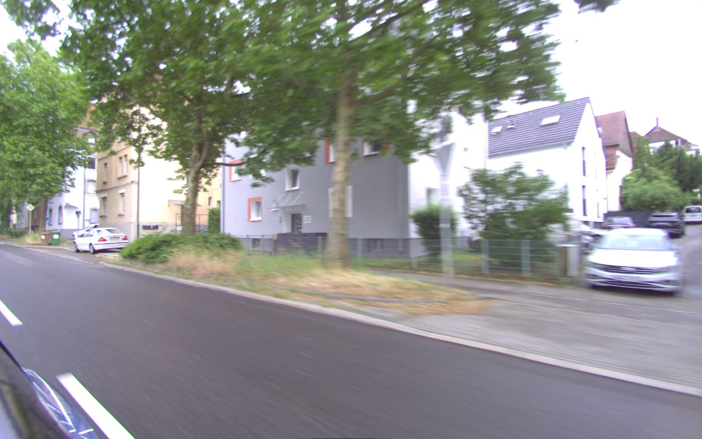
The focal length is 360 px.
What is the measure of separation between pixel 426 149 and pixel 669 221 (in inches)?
892

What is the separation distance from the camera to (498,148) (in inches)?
1115

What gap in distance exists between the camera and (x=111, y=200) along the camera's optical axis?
1334 inches

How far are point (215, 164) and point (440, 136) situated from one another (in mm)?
10753

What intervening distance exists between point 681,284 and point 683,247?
162 centimetres

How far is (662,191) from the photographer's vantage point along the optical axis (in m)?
28.6

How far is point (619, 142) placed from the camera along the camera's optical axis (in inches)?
1332

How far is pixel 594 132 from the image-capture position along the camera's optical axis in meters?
28.4

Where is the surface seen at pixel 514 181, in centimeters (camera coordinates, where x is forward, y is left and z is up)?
(1208, -559, 117)

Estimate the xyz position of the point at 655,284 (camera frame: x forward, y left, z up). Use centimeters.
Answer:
(819, -696, -145)

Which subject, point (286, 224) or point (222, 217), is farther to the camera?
point (222, 217)

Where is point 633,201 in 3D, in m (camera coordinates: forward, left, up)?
(30.41, -23.97, 1.33)

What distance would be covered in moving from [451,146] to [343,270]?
3391mm

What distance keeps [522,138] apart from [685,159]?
1273 inches

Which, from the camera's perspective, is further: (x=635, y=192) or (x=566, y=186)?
(x=635, y=192)

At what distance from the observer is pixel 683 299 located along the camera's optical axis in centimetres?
813

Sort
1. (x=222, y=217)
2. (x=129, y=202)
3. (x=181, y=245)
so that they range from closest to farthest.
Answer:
(x=181, y=245) < (x=222, y=217) < (x=129, y=202)

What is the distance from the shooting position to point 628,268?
8.58 meters

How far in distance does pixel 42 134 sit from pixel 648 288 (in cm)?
3951

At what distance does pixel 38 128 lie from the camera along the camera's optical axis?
27.0 m

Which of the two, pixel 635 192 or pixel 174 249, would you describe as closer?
pixel 174 249

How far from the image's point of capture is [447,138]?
7504 millimetres

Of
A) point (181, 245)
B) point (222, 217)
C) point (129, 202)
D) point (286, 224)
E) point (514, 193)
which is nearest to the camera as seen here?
point (514, 193)
